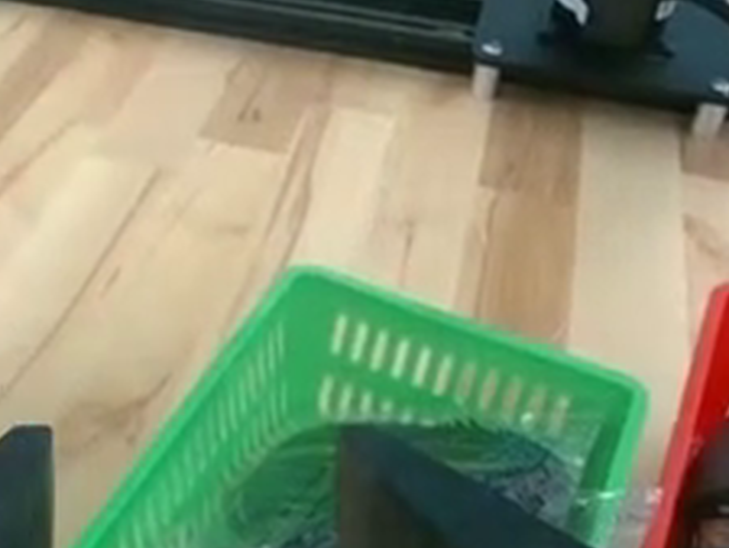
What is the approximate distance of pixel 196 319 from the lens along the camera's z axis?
0.406 m

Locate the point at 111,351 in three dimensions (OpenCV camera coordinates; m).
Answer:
(-0.095, 0.029, 0.386)

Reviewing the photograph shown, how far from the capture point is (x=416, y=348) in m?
0.344

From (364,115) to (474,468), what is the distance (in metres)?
0.283

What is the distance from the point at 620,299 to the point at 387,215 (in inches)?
3.96

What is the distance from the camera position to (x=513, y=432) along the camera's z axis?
12.66 inches

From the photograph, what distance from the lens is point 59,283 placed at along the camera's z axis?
1.348 ft

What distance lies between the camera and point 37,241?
42.9cm

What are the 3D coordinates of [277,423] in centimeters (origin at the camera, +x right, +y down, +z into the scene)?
(-3.0, 4.9, 35.1)

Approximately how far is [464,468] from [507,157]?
0.260 meters

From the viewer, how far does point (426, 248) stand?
46.3 centimetres

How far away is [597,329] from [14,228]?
0.240 meters

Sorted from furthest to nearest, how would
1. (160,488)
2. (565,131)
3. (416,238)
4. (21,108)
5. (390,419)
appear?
1. (565,131)
2. (21,108)
3. (416,238)
4. (390,419)
5. (160,488)

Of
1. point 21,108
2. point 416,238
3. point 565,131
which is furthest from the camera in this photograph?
point 565,131

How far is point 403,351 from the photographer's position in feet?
1.134

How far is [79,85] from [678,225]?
0.958ft

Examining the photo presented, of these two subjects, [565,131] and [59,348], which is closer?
[59,348]

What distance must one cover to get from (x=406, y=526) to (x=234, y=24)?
53.5cm

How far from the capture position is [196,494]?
0.301 m

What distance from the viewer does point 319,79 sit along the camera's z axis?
56.7 cm

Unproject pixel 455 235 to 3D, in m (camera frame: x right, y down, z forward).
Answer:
(0.036, -0.017, 0.474)

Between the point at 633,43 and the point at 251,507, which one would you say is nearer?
the point at 251,507
